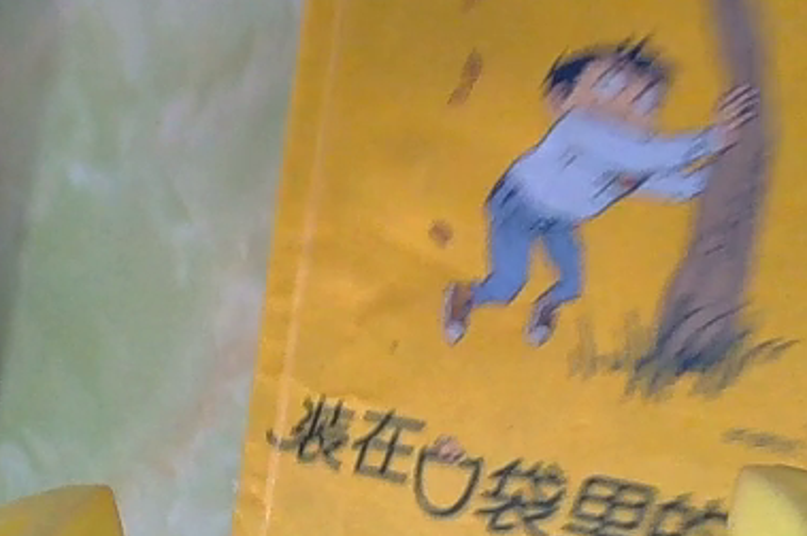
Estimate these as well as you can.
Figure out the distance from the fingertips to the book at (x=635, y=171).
0.07 metres
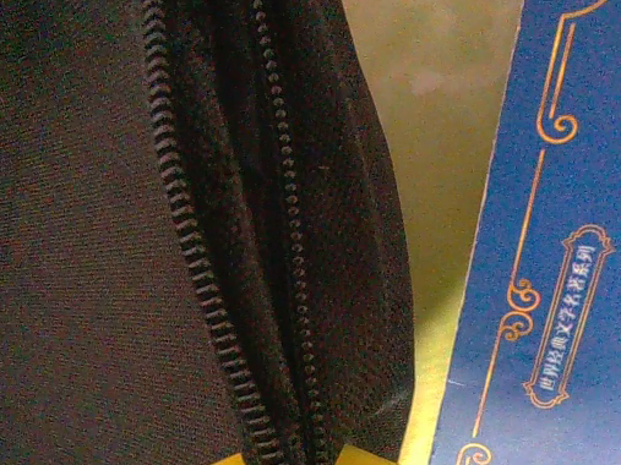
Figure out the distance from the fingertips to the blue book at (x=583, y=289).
0.06 metres
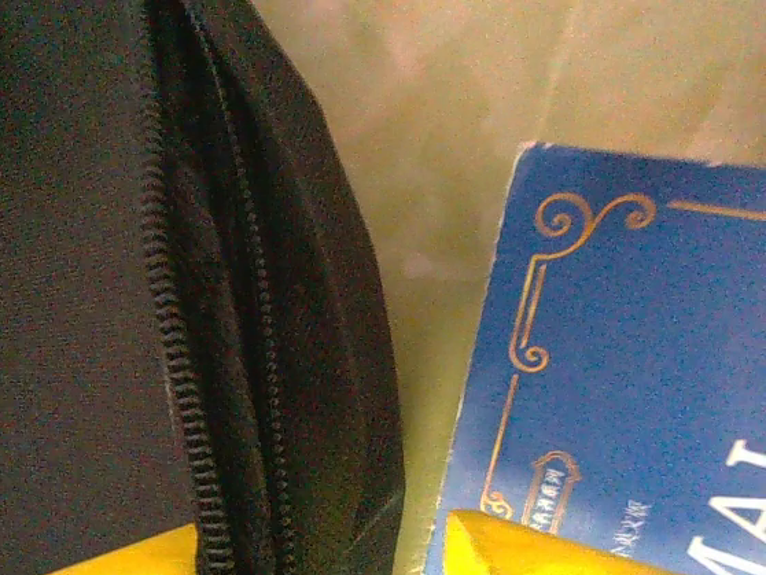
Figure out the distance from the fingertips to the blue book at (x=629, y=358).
0.06 metres
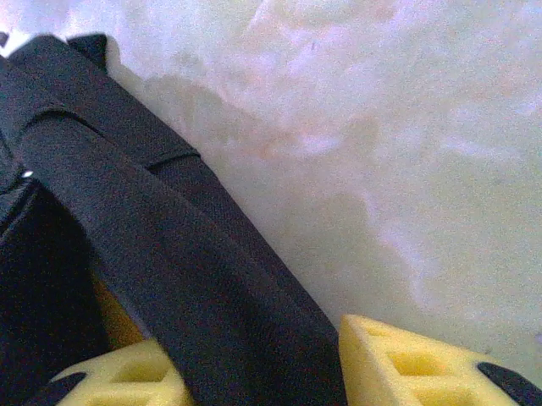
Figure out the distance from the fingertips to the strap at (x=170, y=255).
0.04 metres
